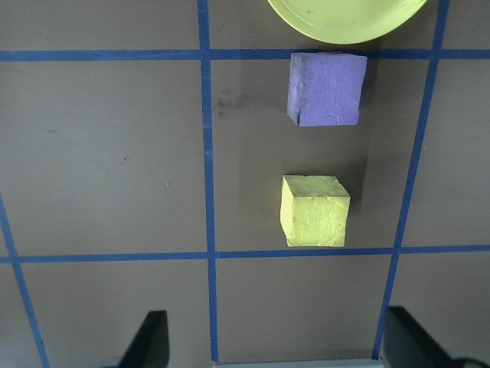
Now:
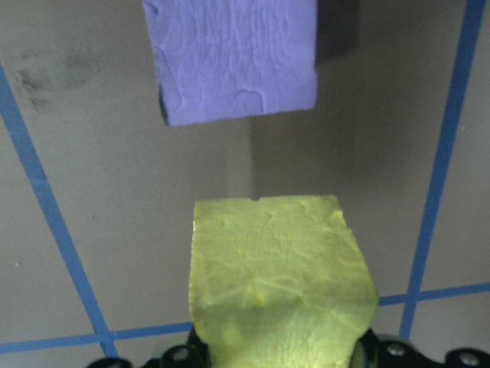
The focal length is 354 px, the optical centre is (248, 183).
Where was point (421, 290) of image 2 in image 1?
[401, 246]
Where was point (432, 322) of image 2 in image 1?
[408, 271]
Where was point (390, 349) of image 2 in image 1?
on the gripper
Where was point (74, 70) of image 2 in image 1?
[242, 100]
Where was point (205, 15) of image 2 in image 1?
[321, 87]
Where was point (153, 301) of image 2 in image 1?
[246, 233]
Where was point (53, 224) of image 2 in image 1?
[207, 177]
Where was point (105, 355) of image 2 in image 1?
[208, 268]
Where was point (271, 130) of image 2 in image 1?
[328, 139]
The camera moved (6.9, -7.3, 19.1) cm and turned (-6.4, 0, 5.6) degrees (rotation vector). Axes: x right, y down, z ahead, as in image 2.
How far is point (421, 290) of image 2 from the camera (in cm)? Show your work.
In image 1: (401, 246)
Lens distortion: small
With the camera's turn undone = (401, 246) rotated by (6.4, 0, -5.6) degrees = (403, 191)
Shift in y = 191 − 290 = -99 px
Pixels from centre = 191 − 183 = 8 px
Depth = (focal length × move down − pixels from centre × move ahead) ÷ shift = (354 × (-7.3) − 8 × 19.1) ÷ (-99) = (-2584.2 − 152.8) ÷ (-99) = -2737 ÷ (-99) = 27.6 cm
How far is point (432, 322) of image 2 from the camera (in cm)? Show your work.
In image 1: (408, 271)
Lens distortion: small
With the camera's turn undone = (408, 271) rotated by (6.4, 0, -5.6) degrees = (411, 214)
Shift in y = 214 − 322 = -108 px
Pixels from centre = 214 − 183 = 31 px
Depth = (focal length × move down − pixels from centre × move ahead) ÷ shift = (354 × (-7.3) − 31 × 19.1) ÷ (-108) = (-2584.2 − 592.1) ÷ (-108) = -3176.3 ÷ (-108) = 29.4 cm
